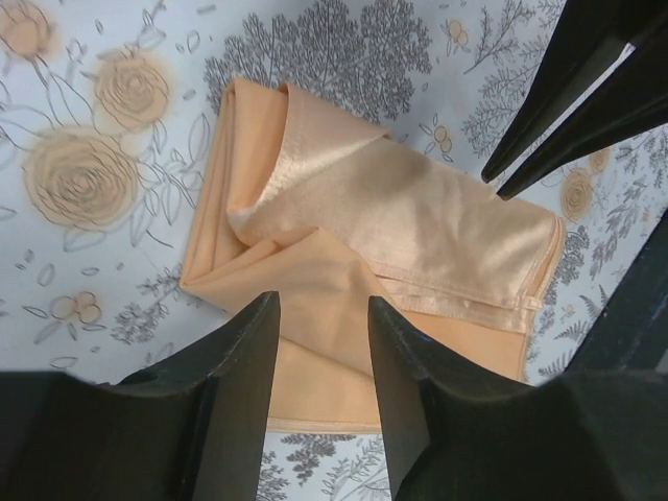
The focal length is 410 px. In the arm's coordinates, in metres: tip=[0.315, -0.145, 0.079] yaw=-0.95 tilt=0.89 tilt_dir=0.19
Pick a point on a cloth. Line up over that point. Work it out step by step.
Cloth: at (324, 213)
Where the gripper would land: (280, 286)
Offset right in the image ≈ 0.026 m
Offset up in the image ≈ 0.033 m
Image right, in the arm's axes = (cos(yaw), sin(yaw)) = (cos(-0.95), sin(-0.95)) = (0.582, -0.813)
Image up, in the arm's axes = (-sin(yaw), cos(yaw)) = (0.813, 0.582)
Move = offset right * image right + offset up * image up = 0.026 * (0.582, -0.813) + 0.033 * (0.813, 0.582) = (0.042, -0.002) m
Target = tip + move = (0.315, -0.145) + (0.042, -0.002) = (0.357, -0.147) m
Length of the move = sqrt(0.042^2 + (-0.002)^2) = 0.042 m
Lined up before moving (within 0.02 m)? 0.042 >= 0.02, so no
